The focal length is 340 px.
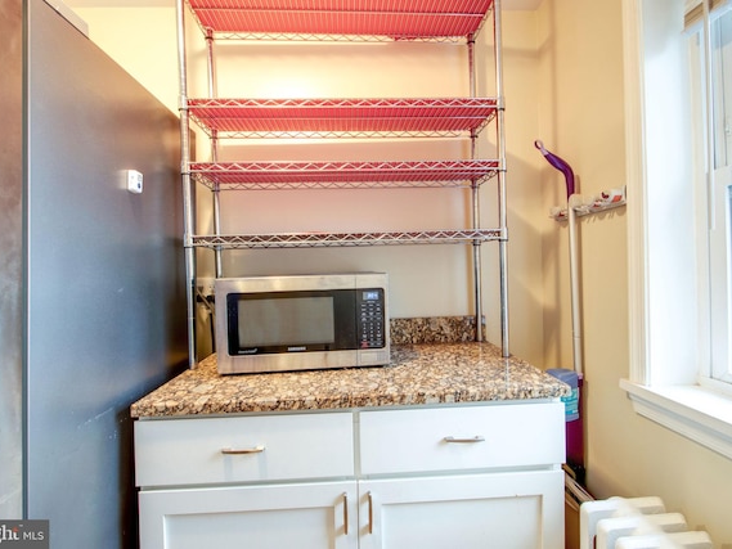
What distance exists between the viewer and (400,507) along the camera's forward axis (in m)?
0.91

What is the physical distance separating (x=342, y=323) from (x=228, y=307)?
36cm

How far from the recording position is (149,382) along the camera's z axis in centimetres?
104

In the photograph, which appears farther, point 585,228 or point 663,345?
point 585,228

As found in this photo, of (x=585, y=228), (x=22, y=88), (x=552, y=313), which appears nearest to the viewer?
(x=22, y=88)

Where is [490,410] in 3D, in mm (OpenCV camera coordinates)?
(337, 366, 909)

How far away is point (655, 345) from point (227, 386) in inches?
47.1

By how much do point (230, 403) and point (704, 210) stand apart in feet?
4.36

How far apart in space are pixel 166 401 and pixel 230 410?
17cm

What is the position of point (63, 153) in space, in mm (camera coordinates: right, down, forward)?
(-656, -263, 752)

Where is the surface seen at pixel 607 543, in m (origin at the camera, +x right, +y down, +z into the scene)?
(0.54, 0.60, 0.75)

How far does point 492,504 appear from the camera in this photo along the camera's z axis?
35.8 inches

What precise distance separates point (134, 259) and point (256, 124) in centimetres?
67

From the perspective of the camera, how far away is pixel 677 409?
0.81m

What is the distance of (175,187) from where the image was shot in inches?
48.5

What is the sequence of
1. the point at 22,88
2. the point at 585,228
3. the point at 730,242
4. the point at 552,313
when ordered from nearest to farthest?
the point at 22,88 < the point at 730,242 < the point at 585,228 < the point at 552,313

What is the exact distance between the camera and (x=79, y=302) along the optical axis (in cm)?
79

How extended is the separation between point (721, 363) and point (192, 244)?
60.8 inches

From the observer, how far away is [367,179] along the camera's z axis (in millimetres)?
1354

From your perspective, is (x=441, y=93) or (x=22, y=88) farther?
(x=441, y=93)

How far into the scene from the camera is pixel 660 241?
0.90m

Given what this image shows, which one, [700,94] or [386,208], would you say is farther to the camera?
[386,208]

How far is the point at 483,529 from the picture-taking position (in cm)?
91
